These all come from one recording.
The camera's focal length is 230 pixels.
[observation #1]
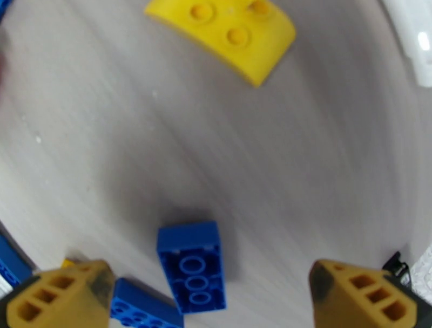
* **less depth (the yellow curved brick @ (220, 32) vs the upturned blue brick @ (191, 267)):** yellow curved brick
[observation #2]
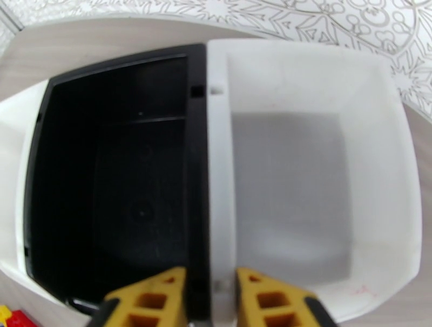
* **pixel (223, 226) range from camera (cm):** 8.9
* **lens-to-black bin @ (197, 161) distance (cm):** 9.7
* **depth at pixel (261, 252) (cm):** 15.5
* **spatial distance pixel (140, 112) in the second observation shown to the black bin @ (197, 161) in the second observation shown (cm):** 9.7
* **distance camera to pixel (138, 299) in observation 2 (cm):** 6.4
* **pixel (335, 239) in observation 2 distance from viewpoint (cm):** 15.0
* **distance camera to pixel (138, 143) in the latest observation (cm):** 18.0
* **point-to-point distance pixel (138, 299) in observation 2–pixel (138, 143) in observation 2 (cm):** 13.8
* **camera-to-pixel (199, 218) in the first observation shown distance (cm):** 12.2
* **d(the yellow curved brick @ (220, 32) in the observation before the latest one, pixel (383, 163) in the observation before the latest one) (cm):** 14.3
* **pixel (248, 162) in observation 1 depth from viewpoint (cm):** 11.3
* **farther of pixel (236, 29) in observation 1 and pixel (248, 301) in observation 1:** pixel (248, 301) in observation 1
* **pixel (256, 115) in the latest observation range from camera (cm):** 18.2
